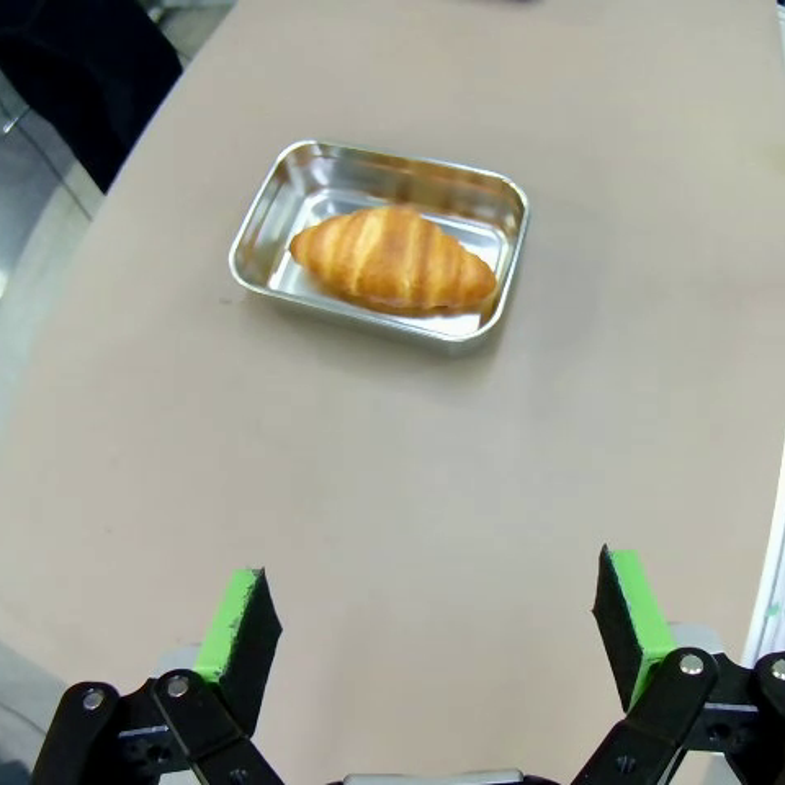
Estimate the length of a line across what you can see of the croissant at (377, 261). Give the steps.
True span ≈ 13.4 cm
Edges: (296, 261), (486, 261)
Apparent span = 486 − 296 = 190 px
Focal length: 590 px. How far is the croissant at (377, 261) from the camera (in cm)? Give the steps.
Distance from the camera = focal length × true span / apparent span = 590 × 13.4 / 190 = 41.6 cm
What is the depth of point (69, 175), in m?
1.595
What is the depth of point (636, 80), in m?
0.476
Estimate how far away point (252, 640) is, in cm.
11.7
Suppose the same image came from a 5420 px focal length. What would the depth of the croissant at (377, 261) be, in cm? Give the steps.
Distance from the camera = focal length × true span / apparent span = 5420 × 13.4 / 190 = 382.3 cm
